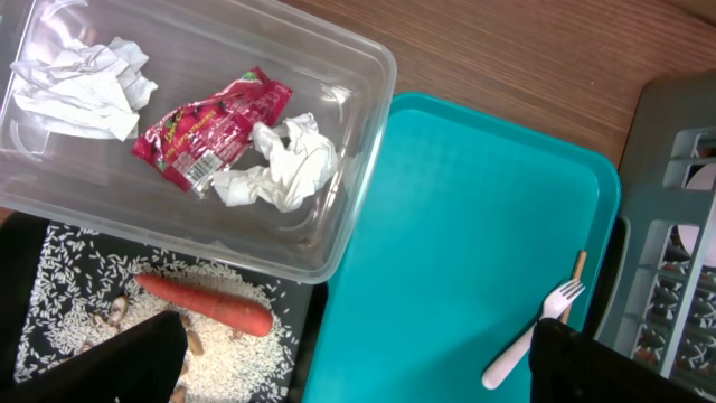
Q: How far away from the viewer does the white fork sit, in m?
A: Approximately 0.418 m.
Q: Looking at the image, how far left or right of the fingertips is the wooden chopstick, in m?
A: Probably 0.261 m right.
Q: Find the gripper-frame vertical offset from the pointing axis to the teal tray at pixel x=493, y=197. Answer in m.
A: Move the gripper 0.099 m down.
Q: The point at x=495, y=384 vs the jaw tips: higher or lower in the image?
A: In the image, the point at x=495, y=384 appears lower than the jaw tips.
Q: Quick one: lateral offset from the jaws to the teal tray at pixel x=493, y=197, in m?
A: Just about 0.149 m right.
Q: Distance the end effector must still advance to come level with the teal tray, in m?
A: About 0.292 m, forward only.
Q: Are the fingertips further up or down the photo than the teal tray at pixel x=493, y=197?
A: In the photo, the fingertips appear further down.
